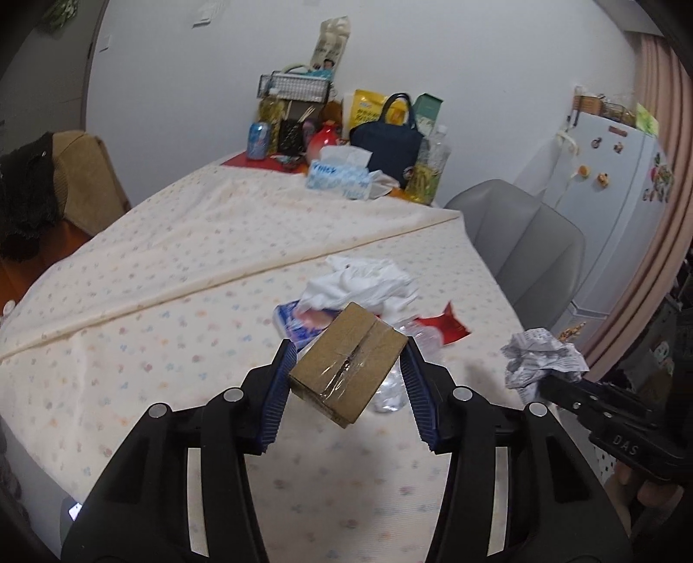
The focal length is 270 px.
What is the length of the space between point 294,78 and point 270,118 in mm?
204

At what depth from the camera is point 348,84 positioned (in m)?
0.86

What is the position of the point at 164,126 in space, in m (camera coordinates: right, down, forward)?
(-0.863, -0.716, 0.892)

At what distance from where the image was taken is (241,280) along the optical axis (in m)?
0.29

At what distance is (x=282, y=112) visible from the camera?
2.484 feet

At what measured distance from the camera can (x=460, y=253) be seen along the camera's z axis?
0.50 m

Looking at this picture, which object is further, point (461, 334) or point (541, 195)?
point (541, 195)

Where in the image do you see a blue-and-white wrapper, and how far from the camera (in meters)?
(299, 323), 0.233 meters

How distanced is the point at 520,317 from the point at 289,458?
70.5cm

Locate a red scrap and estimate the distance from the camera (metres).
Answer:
[446,325], 0.272 metres

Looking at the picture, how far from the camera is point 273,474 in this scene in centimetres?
14.0

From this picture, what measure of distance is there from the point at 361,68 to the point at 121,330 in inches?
44.21

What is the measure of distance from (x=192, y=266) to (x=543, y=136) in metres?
1.49

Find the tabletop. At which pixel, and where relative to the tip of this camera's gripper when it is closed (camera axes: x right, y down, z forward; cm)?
[173,269], offset (-20.7, -4.5, 14.1)

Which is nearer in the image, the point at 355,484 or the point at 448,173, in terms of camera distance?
the point at 355,484

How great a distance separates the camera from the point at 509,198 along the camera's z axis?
69.9 cm

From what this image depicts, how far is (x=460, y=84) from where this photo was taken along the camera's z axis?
2.729 ft

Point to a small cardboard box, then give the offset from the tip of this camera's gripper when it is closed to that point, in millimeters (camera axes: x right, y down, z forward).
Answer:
[347,364], offset (0, 1, -25)

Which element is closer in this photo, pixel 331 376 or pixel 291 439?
pixel 331 376

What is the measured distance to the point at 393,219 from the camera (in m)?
0.52

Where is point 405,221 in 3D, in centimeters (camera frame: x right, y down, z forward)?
(11.9, -11.3, 51.9)
